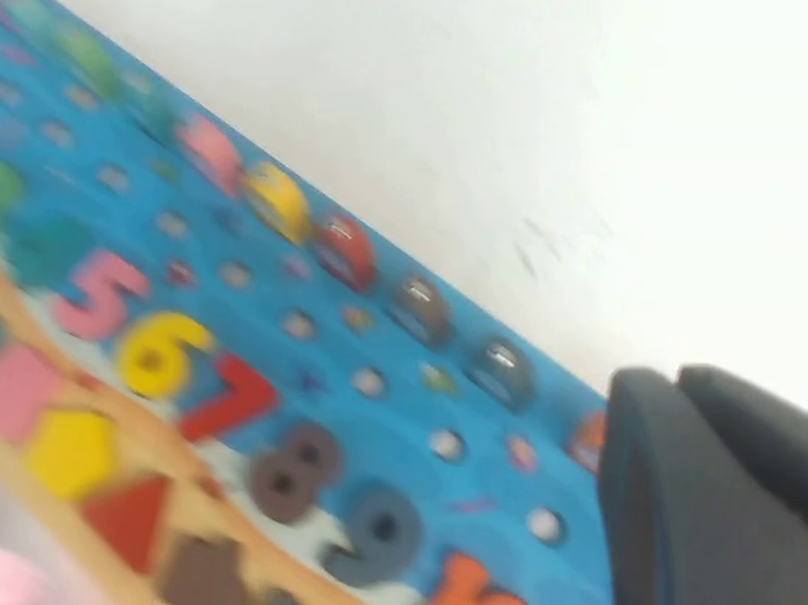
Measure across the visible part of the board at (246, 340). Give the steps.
Real size ≈ 17.5 cm
Edge pixels: (84, 564), (342, 208)
Apparent size = √((342 − 84)² + (564 − 208)²) = 440 px
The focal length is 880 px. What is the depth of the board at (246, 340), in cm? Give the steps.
Depth = focal length × real size / apparent size = 880 × 17.5 / 440 = 35.0 cm
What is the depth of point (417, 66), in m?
0.423
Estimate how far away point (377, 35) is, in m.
0.433
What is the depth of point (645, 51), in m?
0.409
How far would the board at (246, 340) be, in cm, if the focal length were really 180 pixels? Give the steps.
Depth = focal length × real size / apparent size = 180 × 17.5 / 440 = 7.2 cm
